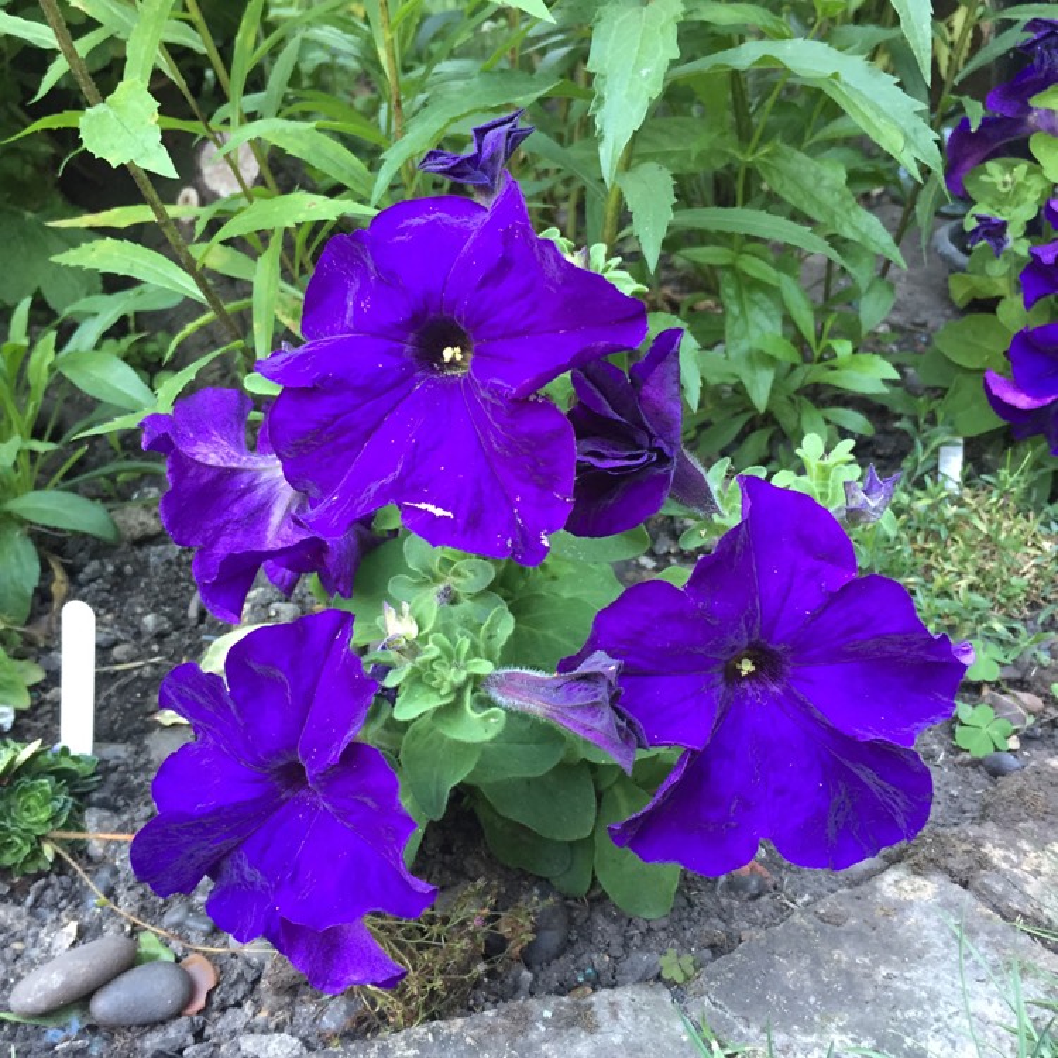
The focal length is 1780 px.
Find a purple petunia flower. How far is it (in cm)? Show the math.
Position in the image: (780, 696)
Endpoints: (763, 481), (789, 859)
Size in the image = √((789 − 763)² + (859 − 481)²) = 379 px
Real size ≈ 8.9 cm
Distance = focal length × real size ÷ size in the image = 1780 × 8.9 ÷ 379 = 41.8 cm
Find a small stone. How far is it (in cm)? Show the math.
Position in the image: (72, 976)
Endpoints: (10, 1007), (134, 943)
Size in the image = √((134 − 10)² + (1007 − 943)²) = 140 px
Real size ≈ 3.9 cm
Distance = focal length × real size ÷ size in the image = 1780 × 3.9 ÷ 140 = 49.6 cm
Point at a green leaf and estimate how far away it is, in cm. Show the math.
Position in the image: (844, 90)
Endpoints: (689, 62), (934, 136)
Size in the image = √((934 − 689)² + (136 − 62)²) = 256 px
Real size ≈ 7.4 cm
Distance = focal length × real size ÷ size in the image = 1780 × 7.4 ÷ 256 = 51.5 cm
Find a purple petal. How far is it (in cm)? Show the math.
Position in the image: (780, 797)
Endpoints: (611, 828), (930, 780)
Size in the image = √((930 − 611)² + (828 − 780)²) = 323 px
Real size ≈ 7.6 cm
Distance = focal length × real size ÷ size in the image = 1780 × 7.6 ÷ 323 = 41.9 cm
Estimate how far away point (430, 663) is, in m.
0.413
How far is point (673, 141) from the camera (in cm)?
59.1
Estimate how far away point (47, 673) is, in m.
0.629
